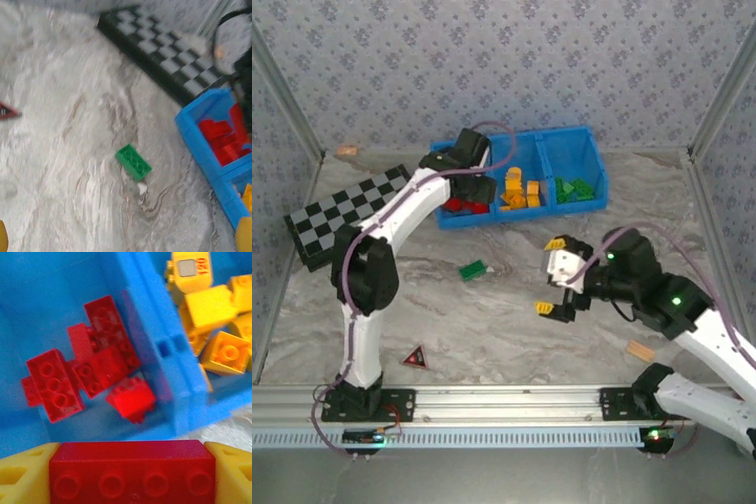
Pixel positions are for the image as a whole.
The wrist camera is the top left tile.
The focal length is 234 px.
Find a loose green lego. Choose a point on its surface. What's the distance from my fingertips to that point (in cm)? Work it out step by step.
Where the fingertips would meet: pixel (122, 230), depth ~ 9.3 cm
Loose green lego: pixel (133, 162), depth ~ 41.9 cm
Ahead = object depth - fingertip depth = 41.9 - 9.3 = 32.6 cm
Right of the fingertips ~ 2.4 cm
Down from the fingertips ~ 0.1 cm
Distance = sqrt(ahead**2 + right**2 + down**2) = sqrt(32.6**2 + 2.4**2 + 0.1**2) = 32.7 cm
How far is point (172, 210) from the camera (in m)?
0.409
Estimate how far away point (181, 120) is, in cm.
48.1
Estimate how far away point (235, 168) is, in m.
0.400
